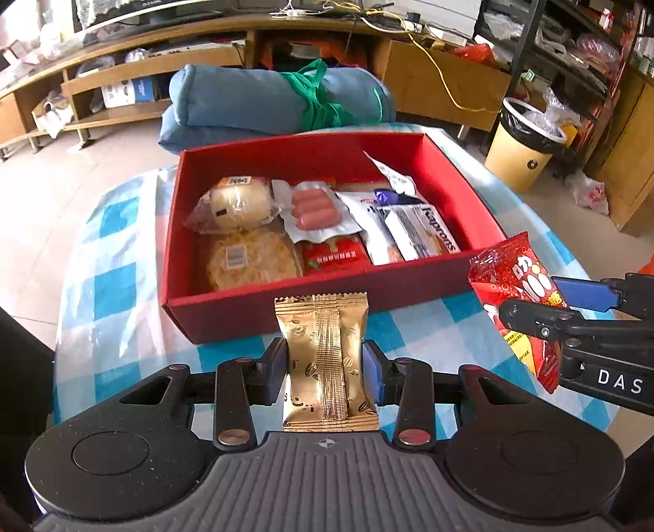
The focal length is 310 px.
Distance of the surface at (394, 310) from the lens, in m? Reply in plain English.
From the viewpoint of this photo, the surface at (394, 310) is 0.259 m away.
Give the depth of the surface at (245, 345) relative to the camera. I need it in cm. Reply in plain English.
In this image, the depth of the surface at (245, 345) is roughly 23.0 cm.
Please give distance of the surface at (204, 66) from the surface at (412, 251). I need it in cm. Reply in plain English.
The actual distance between the surface at (204, 66) and the surface at (412, 251) is close to 40.1 cm.
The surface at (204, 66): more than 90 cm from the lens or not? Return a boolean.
False
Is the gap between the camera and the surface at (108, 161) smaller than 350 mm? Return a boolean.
False
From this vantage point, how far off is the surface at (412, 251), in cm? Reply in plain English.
The surface at (412, 251) is at a depth of 24.1 cm.
